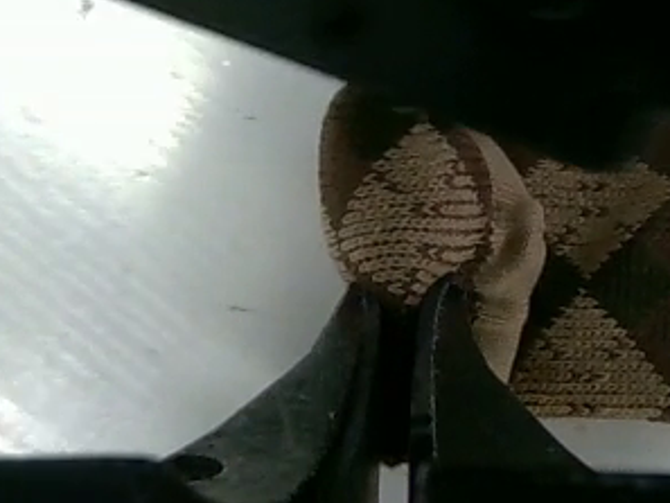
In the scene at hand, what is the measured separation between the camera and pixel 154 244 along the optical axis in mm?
161

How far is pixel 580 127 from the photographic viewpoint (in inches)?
2.58

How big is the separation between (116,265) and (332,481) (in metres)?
0.098

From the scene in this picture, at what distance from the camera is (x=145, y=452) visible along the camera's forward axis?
0.157 m

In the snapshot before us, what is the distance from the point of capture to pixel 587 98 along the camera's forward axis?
65 mm

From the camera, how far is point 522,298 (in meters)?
0.146

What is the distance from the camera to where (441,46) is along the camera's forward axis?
66mm

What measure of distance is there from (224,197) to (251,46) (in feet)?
0.309

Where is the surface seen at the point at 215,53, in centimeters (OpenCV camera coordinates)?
(-2.2, -3.7, 16.6)

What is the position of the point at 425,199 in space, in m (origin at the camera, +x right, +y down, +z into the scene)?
(0.014, -0.008, 0.133)

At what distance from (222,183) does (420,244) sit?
0.046 m

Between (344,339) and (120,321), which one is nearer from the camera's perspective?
(344,339)

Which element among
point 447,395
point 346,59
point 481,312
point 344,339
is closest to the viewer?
point 346,59

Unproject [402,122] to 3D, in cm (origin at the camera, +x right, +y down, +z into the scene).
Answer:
(1.0, -2.0, 13.4)

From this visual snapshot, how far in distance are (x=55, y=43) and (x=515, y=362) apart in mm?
99

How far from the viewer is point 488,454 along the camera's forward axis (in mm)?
79

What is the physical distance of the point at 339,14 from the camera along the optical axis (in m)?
0.067

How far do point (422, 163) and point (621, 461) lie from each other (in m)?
0.074

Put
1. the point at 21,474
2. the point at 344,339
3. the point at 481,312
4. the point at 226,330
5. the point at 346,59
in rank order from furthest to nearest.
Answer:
the point at 226,330
the point at 481,312
the point at 344,339
the point at 346,59
the point at 21,474

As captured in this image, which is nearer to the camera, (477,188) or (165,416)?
(477,188)

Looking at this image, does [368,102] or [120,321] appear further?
[120,321]

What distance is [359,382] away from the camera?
0.101 metres

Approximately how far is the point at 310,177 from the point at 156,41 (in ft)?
0.123
